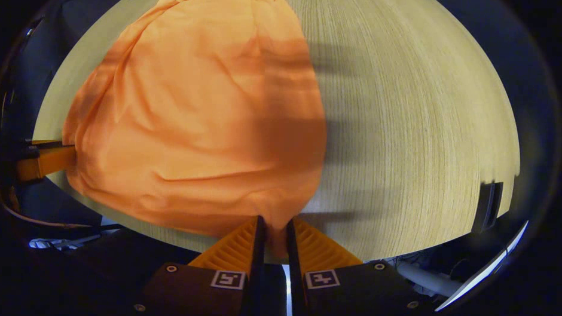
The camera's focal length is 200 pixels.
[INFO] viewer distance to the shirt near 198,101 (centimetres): 14.5
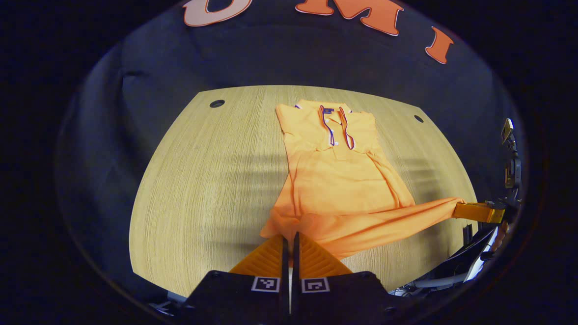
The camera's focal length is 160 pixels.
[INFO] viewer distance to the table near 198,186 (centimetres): 27.9
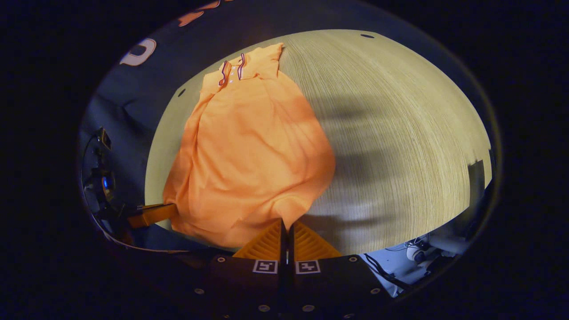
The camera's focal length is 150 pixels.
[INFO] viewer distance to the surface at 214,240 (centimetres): 16.6
